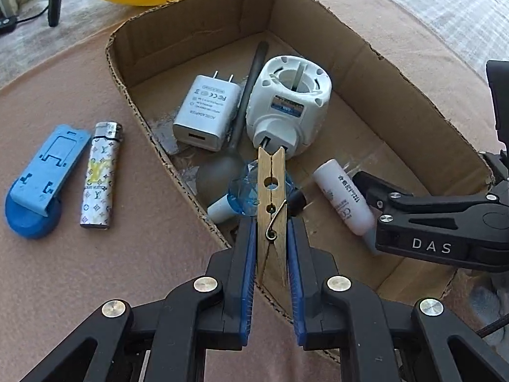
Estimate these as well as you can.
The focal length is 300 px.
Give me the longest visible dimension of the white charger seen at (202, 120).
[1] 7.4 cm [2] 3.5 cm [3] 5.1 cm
3
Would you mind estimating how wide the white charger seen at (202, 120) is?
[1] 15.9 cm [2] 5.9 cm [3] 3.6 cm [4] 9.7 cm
3
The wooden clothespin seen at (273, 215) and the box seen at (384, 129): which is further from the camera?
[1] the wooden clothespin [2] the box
2
